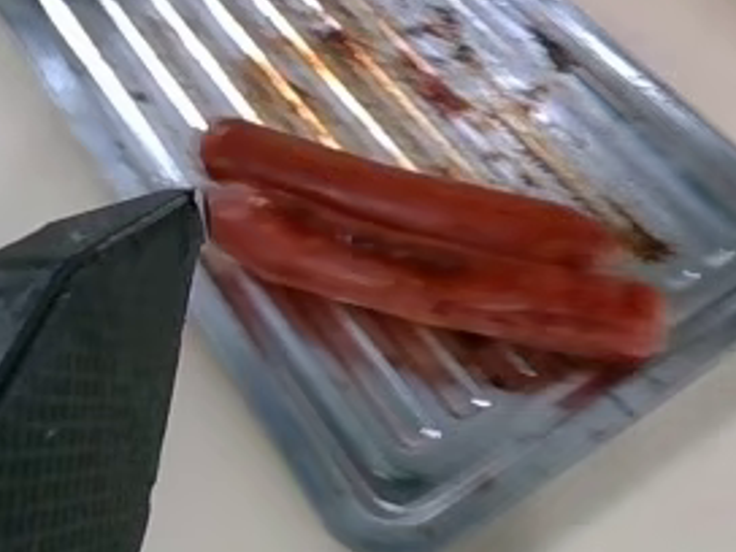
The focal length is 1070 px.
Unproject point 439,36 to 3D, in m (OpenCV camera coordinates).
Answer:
(0.022, -0.072, 0.318)

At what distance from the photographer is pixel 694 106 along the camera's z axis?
0.974 feet

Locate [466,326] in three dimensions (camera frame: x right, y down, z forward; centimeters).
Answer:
(2.2, 1.1, 23.5)

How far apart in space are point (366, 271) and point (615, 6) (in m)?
0.147

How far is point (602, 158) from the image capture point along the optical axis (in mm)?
285

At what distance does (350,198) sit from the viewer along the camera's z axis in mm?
241

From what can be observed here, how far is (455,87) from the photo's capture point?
30.3 cm

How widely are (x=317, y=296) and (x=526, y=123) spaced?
8.8 cm

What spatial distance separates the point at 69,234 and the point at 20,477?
0.020 meters

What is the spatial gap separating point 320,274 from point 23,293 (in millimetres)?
163

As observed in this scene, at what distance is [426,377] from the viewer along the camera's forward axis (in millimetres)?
236

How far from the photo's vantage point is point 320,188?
0.243m

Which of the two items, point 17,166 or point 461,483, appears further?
point 17,166

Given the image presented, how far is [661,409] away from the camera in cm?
23.4

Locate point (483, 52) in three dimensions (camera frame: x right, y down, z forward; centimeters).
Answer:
(3.4, -6.7, 31.4)

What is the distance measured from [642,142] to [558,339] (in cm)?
8.2

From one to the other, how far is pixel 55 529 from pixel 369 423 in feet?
0.502

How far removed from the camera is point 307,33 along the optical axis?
1.037 feet

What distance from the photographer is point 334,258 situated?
0.241 meters
